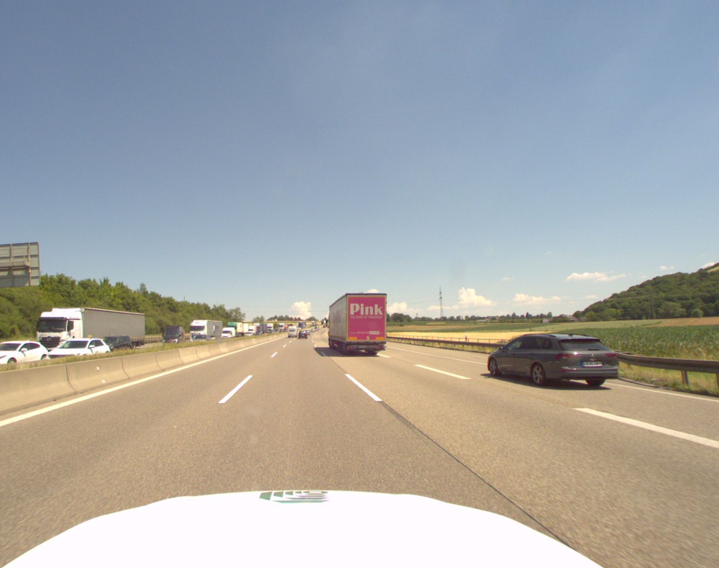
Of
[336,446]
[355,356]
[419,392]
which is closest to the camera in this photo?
[336,446]

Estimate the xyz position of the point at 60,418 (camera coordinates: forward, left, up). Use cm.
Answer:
(685, 561, -246)

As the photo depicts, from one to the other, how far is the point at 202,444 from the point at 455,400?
603 centimetres

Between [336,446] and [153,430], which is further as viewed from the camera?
[153,430]

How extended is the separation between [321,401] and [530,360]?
6.98 meters

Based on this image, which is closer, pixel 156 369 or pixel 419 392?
pixel 419 392

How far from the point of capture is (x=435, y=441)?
19.7 ft

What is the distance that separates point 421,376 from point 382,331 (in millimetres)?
11321

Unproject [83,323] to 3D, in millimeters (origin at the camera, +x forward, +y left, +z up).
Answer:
(31747, 23133, -3101)

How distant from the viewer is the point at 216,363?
20.8 meters

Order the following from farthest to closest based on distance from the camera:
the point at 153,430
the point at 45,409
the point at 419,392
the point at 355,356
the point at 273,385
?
the point at 355,356 > the point at 273,385 > the point at 419,392 > the point at 45,409 > the point at 153,430

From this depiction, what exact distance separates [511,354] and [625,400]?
14.4 ft

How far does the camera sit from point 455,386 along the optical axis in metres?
12.2

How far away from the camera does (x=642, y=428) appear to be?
23.8 ft

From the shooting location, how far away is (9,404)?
7280 millimetres

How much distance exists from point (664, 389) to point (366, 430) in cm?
946

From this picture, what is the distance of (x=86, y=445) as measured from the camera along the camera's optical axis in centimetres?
518

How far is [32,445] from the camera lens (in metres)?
5.08

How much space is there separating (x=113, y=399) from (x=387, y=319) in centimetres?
1841

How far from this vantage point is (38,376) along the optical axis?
8.50 m

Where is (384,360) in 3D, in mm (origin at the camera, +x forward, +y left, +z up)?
(23499, -1228, -4210)

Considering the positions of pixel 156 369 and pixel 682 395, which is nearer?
pixel 682 395

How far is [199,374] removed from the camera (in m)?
15.3
